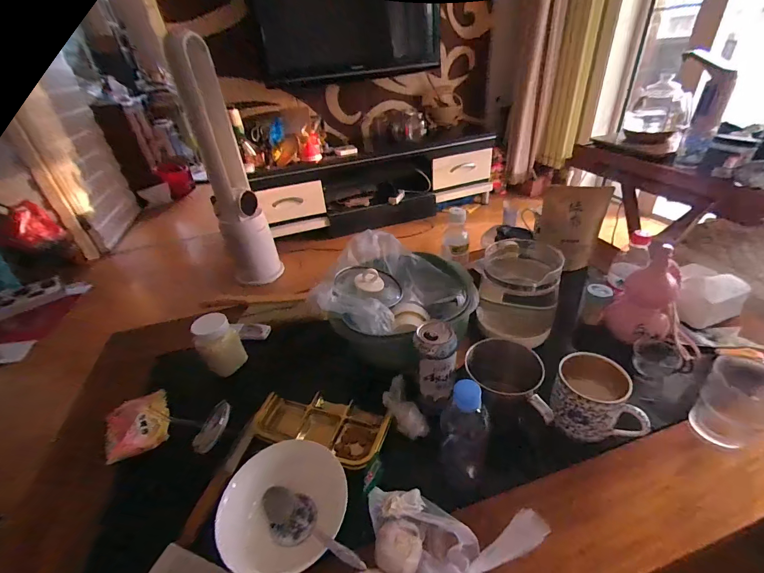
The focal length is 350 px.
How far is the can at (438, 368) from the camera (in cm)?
53.1
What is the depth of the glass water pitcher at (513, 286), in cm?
68.7
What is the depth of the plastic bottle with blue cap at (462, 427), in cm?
47.0
